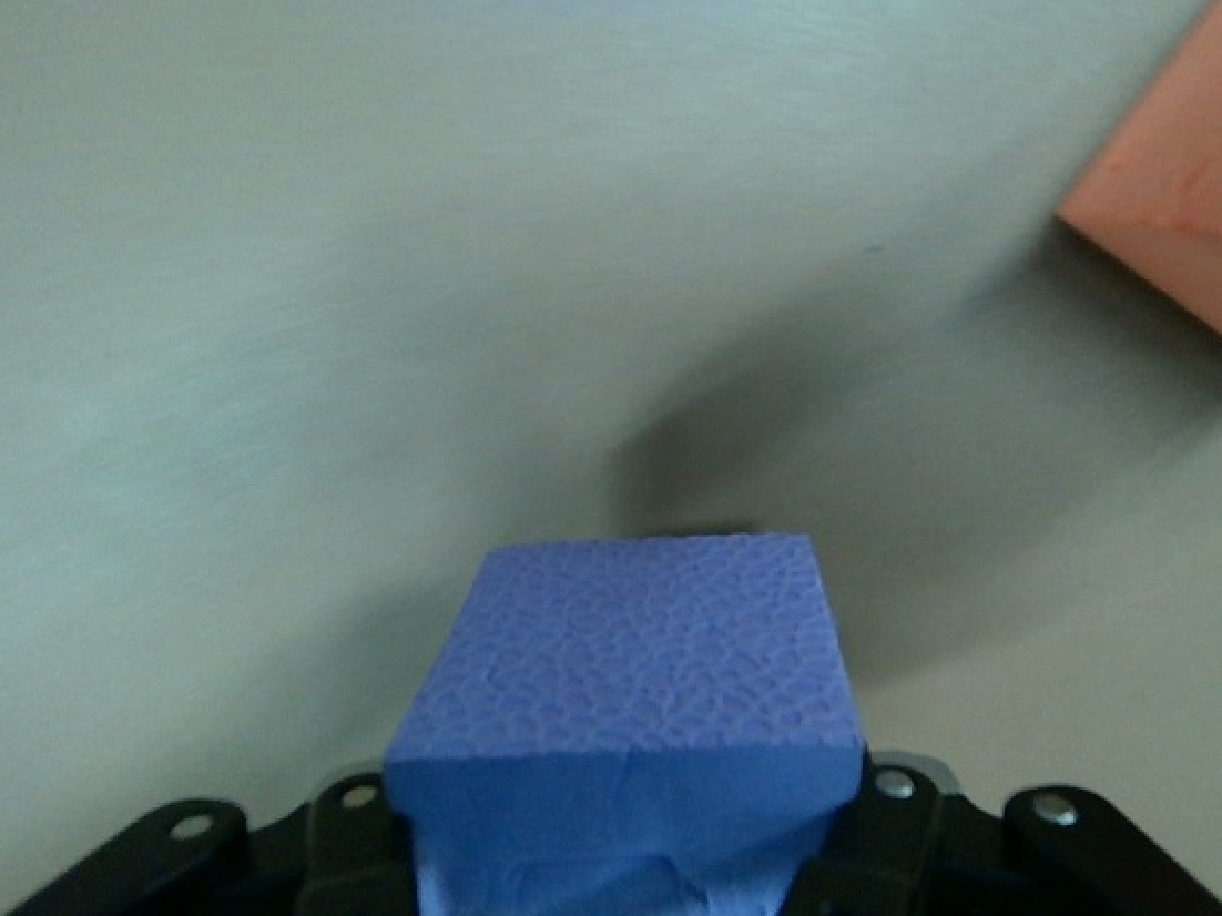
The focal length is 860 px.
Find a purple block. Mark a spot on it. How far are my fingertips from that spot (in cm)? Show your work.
Where the fingertips would meet: pixel (649, 699), depth ≈ 16.4 cm
Purple block: pixel (628, 733), depth ≈ 10.6 cm
Ahead = object depth − fingertip depth = 10.6 − 16.4 = -5.8 cm
Right of the fingertips ≈ 0.1 cm
Down from the fingertips ≈ -1.7 cm
Distance = √(ahead² + right² + down²) = √((-5.8)² + 0.1² + (-1.7)²) = 6.0 cm
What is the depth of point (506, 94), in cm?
16.5
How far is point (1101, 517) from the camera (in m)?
0.188
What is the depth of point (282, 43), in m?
0.162
